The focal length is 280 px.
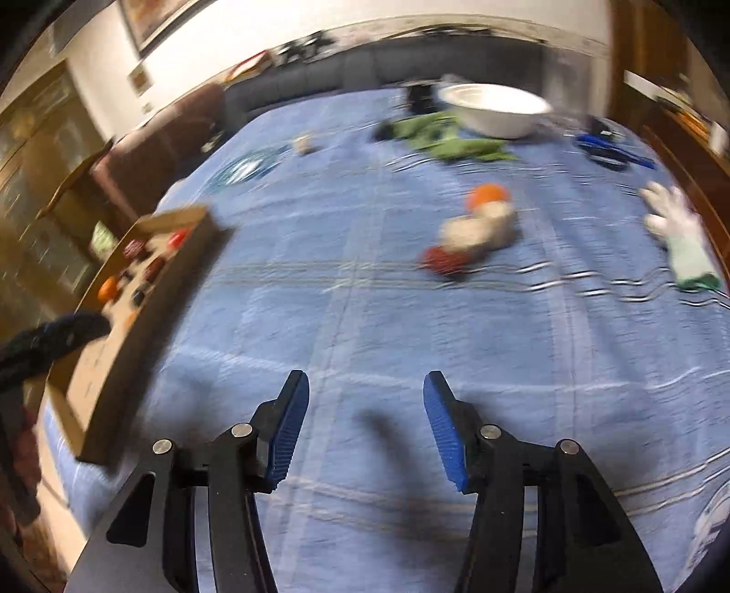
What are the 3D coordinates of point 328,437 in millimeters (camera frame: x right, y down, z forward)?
(-19, 74, 143)

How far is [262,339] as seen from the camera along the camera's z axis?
191mm

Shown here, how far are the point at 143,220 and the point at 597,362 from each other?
53.2cm

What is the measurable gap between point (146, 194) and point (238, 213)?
3.351 ft

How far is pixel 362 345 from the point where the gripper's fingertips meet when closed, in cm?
4.4

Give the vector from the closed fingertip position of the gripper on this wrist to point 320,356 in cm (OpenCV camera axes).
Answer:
(-2.8, -0.4, 4.4)

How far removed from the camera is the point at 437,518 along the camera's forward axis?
0.347ft

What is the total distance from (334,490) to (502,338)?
129mm

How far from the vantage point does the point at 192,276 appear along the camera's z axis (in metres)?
0.25

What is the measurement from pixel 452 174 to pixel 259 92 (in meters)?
1.44

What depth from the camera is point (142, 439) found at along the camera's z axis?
0.516 ft

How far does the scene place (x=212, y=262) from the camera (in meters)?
0.26

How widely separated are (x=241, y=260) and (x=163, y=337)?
0.11m

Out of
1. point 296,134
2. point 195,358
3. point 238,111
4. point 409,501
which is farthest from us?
point 238,111

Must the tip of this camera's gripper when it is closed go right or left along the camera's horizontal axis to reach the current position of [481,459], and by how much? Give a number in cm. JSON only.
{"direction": "right", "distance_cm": 3.3}

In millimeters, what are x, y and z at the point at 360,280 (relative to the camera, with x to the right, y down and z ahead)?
(-2, -17, 200)

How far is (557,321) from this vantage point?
0.15 metres

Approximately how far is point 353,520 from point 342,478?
0.03 metres

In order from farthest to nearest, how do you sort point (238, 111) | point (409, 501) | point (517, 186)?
1. point (238, 111)
2. point (517, 186)
3. point (409, 501)

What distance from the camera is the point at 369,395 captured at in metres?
0.15

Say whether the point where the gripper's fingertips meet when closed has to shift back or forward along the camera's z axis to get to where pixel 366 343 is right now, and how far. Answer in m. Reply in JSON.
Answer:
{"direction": "forward", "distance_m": 0.043}

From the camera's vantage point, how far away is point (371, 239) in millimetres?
222

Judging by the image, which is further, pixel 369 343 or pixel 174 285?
pixel 174 285

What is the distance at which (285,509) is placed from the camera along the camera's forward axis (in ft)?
0.40

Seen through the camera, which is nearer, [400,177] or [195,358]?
[195,358]

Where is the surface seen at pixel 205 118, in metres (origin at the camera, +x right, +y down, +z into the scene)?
(-0.930, -1.105, 1.199)

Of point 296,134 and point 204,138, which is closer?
point 296,134
